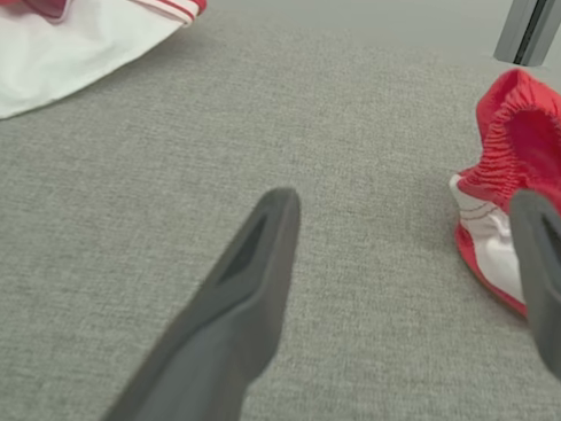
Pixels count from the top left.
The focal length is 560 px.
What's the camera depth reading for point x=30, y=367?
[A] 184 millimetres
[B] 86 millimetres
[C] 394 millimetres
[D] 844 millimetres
[A]
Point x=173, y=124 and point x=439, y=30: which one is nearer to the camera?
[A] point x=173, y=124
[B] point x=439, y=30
[A]
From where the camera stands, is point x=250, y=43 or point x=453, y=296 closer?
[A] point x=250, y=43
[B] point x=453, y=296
[B]
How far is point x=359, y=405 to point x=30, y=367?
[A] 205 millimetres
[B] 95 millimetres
[B]
